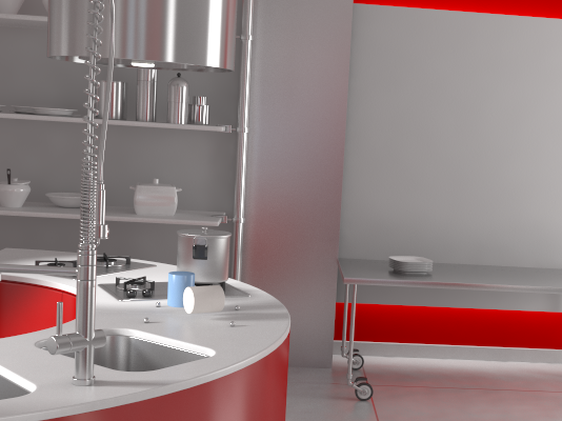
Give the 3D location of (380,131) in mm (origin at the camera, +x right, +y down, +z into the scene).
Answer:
(600, -479, 5612)

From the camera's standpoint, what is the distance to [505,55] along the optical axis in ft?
18.2

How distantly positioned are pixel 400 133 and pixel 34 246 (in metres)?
2.28

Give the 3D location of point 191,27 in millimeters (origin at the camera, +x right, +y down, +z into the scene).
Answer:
(-292, -601, 3143)

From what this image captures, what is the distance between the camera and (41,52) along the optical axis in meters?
5.60

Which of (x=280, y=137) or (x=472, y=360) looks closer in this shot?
(x=280, y=137)

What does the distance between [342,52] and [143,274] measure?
242 centimetres

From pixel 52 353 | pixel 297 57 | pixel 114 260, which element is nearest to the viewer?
pixel 52 353

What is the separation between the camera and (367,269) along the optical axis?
17.1 ft

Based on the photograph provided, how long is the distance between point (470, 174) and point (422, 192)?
0.32m

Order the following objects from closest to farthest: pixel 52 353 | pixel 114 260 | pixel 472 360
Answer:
pixel 52 353 → pixel 114 260 → pixel 472 360

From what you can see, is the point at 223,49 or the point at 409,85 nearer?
the point at 223,49

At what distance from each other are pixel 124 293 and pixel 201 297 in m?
0.48

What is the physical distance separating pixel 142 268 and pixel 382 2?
2.88 metres

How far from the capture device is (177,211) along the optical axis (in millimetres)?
5554

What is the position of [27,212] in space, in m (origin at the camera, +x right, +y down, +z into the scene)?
(-1.33, 0.01, 5.10)

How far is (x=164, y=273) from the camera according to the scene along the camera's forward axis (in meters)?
3.62

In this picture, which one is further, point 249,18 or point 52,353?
point 249,18

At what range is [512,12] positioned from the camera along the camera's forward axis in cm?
583

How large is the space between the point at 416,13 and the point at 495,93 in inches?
26.6

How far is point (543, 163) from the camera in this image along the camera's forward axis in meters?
5.62

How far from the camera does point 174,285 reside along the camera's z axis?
9.47ft

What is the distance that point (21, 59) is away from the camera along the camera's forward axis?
221 inches
